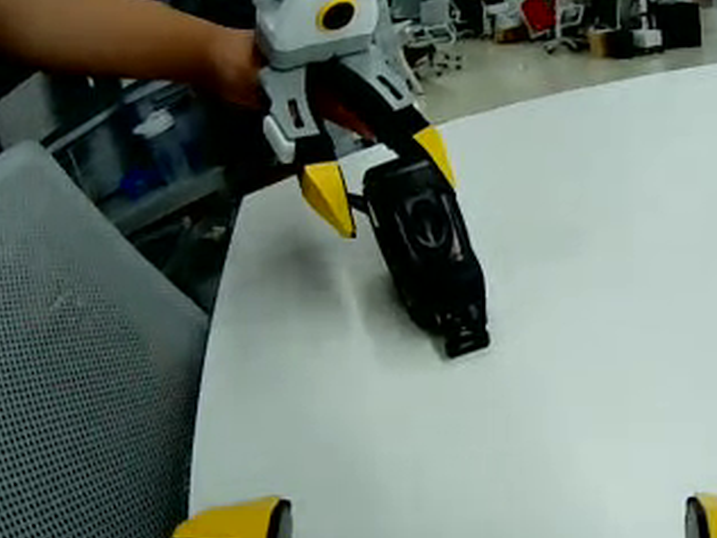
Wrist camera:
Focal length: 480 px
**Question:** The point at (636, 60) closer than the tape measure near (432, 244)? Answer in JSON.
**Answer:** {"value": false}

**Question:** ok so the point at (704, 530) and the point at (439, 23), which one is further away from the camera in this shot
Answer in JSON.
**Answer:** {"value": "point at (439, 23)"}

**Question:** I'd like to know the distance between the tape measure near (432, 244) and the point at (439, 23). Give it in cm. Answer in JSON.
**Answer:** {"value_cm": 506.3}

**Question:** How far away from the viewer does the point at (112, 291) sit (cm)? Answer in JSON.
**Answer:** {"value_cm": 29.5}

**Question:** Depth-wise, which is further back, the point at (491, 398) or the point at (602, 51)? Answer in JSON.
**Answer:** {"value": "point at (602, 51)"}

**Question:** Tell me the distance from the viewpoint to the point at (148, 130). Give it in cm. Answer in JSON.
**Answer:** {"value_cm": 104.9}

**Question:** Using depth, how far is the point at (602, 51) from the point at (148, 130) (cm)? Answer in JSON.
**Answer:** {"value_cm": 402.3}

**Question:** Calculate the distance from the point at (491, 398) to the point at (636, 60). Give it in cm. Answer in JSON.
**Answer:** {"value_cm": 434.4}

